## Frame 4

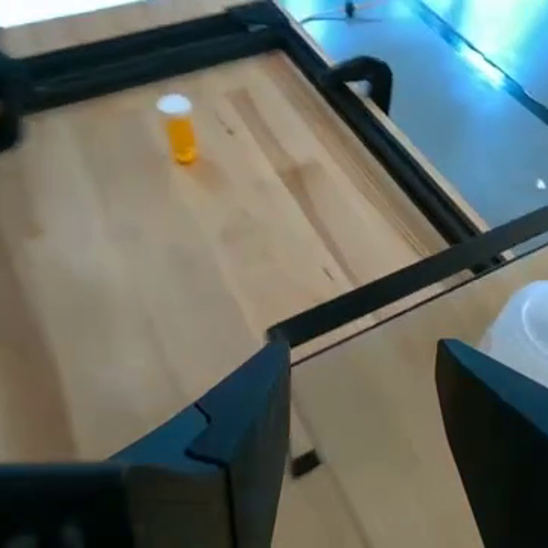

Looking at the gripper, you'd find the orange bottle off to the left in this shot.
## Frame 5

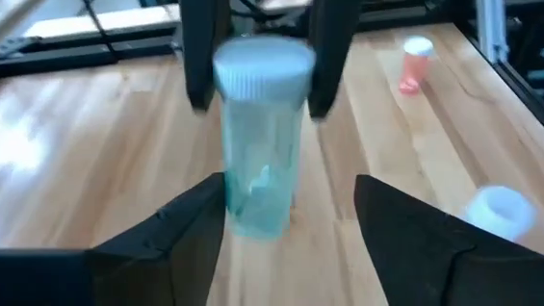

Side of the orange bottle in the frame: right.
